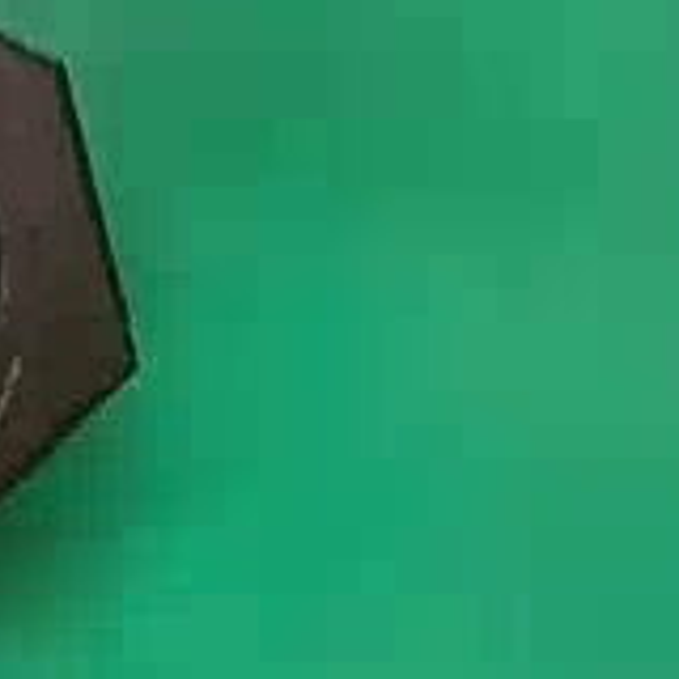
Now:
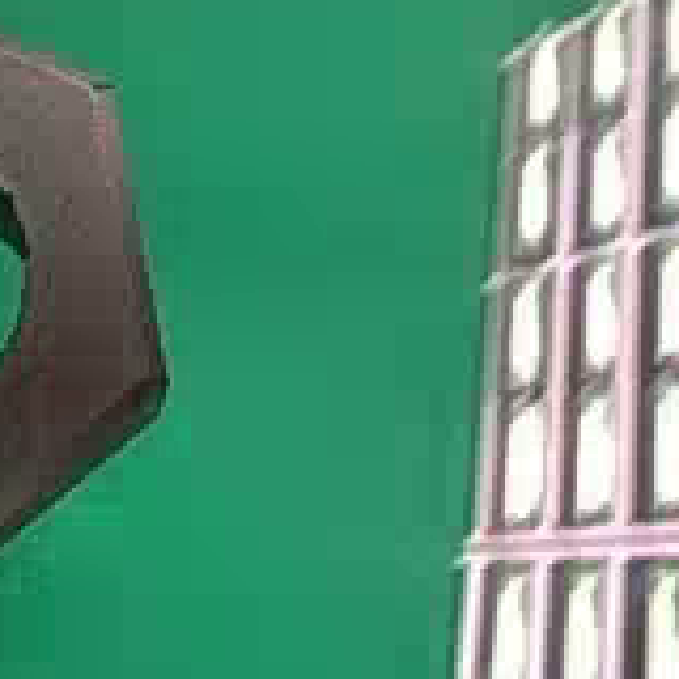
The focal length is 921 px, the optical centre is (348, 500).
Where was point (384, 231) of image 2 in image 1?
out of view
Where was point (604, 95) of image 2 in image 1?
out of view
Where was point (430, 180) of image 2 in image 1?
out of view
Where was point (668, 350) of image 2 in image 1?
out of view
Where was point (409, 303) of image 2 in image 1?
out of view
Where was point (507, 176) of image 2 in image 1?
out of view
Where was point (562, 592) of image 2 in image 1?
out of view
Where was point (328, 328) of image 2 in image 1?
out of view
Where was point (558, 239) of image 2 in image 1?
out of view
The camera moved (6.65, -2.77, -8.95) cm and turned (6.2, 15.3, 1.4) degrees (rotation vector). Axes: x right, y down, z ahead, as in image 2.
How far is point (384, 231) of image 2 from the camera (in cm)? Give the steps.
Match in image 1: out of view, so can't triangulate
Depth ~ 49.4 cm
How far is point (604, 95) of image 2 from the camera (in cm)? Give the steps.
Match in image 1: out of view, so can't triangulate
Depth ~ 51.9 cm
